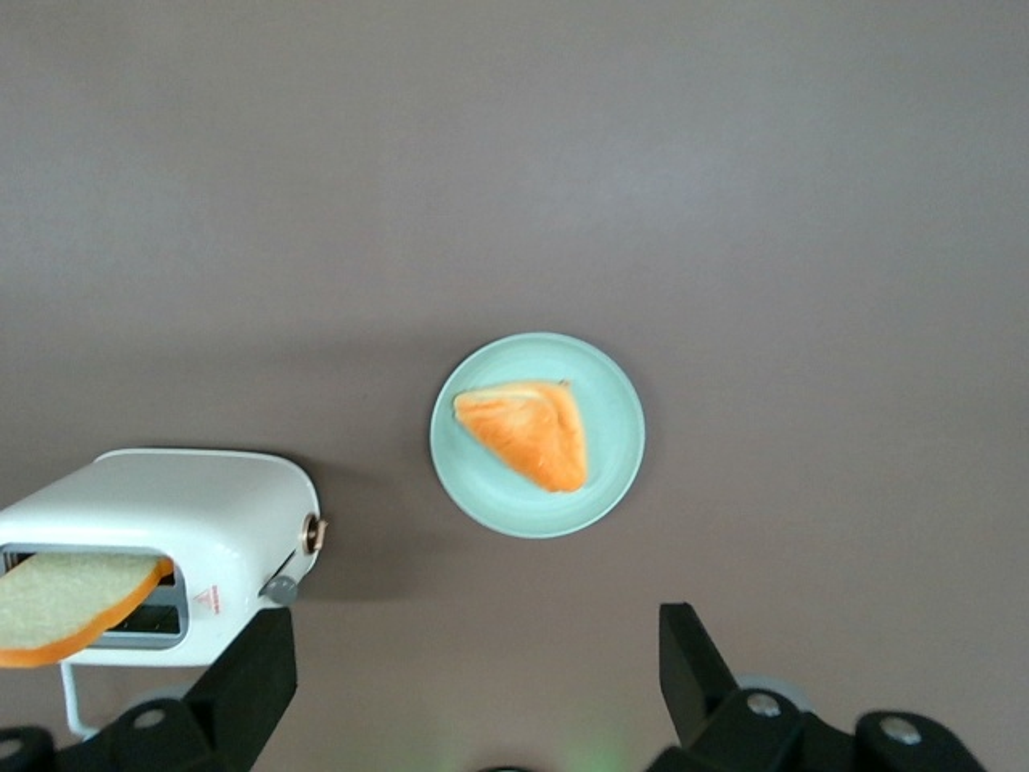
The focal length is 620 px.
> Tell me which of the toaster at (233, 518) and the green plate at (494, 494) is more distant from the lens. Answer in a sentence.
The green plate sits farther back.
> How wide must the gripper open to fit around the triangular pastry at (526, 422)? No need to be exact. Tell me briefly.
roughly 102 millimetres
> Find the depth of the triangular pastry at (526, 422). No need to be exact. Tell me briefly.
560 millimetres.
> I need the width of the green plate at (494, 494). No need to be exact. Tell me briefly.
Probably around 202 millimetres.
